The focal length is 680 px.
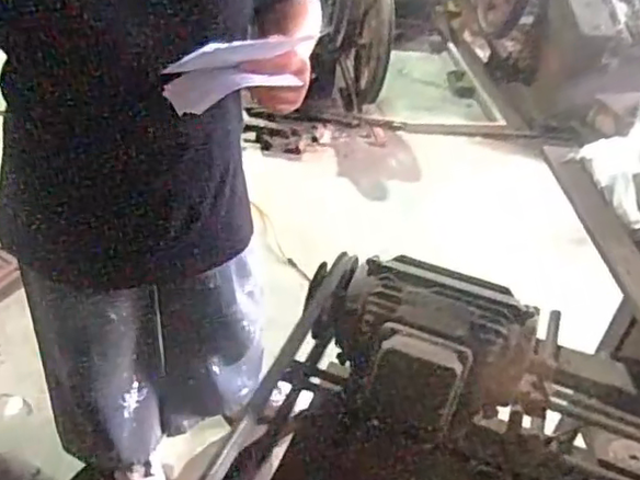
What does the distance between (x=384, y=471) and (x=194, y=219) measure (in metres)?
0.559

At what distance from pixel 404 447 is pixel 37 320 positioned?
789mm

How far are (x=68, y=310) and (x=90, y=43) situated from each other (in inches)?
20.17

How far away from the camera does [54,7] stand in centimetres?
101.0

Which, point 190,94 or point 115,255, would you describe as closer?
point 190,94

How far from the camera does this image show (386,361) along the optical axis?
0.942 metres

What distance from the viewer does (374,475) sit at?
3.002 feet

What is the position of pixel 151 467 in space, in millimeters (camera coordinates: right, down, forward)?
(-419, 565, 1619)

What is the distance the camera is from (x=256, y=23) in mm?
1017

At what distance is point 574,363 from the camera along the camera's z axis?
1.113 metres

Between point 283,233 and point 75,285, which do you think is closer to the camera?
point 75,285

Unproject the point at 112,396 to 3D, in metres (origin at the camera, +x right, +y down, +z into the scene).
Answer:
(-0.433, 0.325, 1.352)

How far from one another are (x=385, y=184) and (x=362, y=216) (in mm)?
168

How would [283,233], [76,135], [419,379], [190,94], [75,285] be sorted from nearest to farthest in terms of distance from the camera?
[190,94] < [419,379] < [76,135] < [75,285] < [283,233]

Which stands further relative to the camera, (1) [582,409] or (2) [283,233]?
(2) [283,233]

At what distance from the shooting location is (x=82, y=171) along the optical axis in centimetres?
115.8

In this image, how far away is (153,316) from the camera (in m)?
1.352

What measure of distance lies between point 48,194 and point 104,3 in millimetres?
348

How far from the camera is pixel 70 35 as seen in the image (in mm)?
1039

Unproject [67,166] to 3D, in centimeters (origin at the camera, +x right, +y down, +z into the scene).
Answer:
(-44.3, -13.0, 114.7)

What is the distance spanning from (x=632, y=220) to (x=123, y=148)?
0.870 m

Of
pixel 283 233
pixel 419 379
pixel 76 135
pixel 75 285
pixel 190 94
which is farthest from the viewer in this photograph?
pixel 283 233

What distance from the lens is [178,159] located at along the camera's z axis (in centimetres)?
116.6
